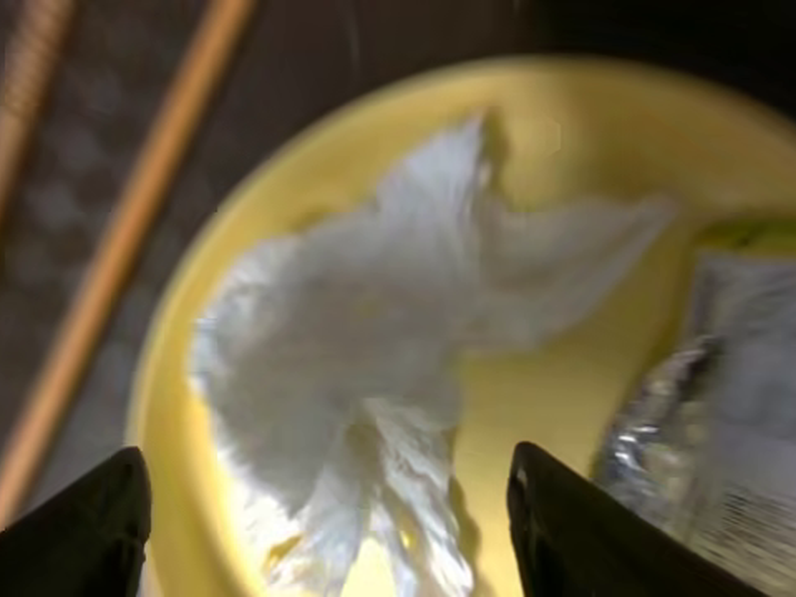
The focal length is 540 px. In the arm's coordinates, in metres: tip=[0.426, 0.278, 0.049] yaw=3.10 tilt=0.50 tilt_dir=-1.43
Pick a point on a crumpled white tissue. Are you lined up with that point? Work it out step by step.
Crumpled white tissue: pixel (364, 332)
Where the gripper would land: (336, 439)
Error right in the image ≈ 0.007 m
Error up in the image ≈ 0.028 m
Image right, in the arm's axes = (cos(yaw), sin(yaw)) = (cos(3.10), sin(3.10)) = (-0.999, 0.042)
Image up, in the arm's axes = (-sin(yaw), cos(yaw)) = (-0.042, -0.999)
Move = error right * image right + error up * image up = 0.007 * (-0.999, 0.042) + 0.028 * (-0.042, -0.999) = (-0.008, -0.028) m
Goal = tip + move = (0.426, 0.278) + (-0.008, -0.028) = (0.418, 0.250) m
Length of the move = sqrt((-0.008)^2 + (-0.028)^2) = 0.029 m
Lined up (within 0.02 m)? 0.029 >= 0.02, so no
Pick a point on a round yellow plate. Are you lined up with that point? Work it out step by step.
Round yellow plate: pixel (541, 413)
Where the gripper would land: (336, 439)
Error right in the image ≈ 0.052 m
Error up in the image ≈ 0.008 m
Image right, in the arm's axes = (cos(yaw), sin(yaw)) = (cos(3.10), sin(3.10)) = (-0.999, 0.042)
Image up, in the arm's axes = (-sin(yaw), cos(yaw)) = (-0.042, -0.999)
Move = error right * image right + error up * image up = 0.052 * (-0.999, 0.042) + 0.008 * (-0.042, -0.999) = (-0.052, -0.006) m
Goal = tip + move = (0.426, 0.278) + (-0.052, -0.006) = (0.374, 0.272) m
Length of the move = sqrt((-0.052)^2 + (-0.006)^2) = 0.052 m
Lined up (within 0.02 m)? 0.052 >= 0.02, so no
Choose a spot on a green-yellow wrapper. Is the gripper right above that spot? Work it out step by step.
Green-yellow wrapper: pixel (753, 398)
Where the gripper would land: (336, 439)
Error right in the image ≈ 0.088 m
Error up in the image ≈ 0.016 m
Image right, in the arm's axes = (cos(yaw), sin(yaw)) = (cos(3.10), sin(3.10)) = (-0.999, 0.042)
Image up, in the arm's axes = (-sin(yaw), cos(yaw)) = (-0.042, -0.999)
Move = error right * image right + error up * image up = 0.088 * (-0.999, 0.042) + 0.016 * (-0.042, -0.999) = (-0.089, -0.012) m
Goal = tip + move = (0.426, 0.278) + (-0.089, -0.012) = (0.337, 0.266) m
Length of the move = sqrt((-0.089)^2 + (-0.012)^2) = 0.090 m
Lined up (within 0.02 m)? 0.090 >= 0.02, so no
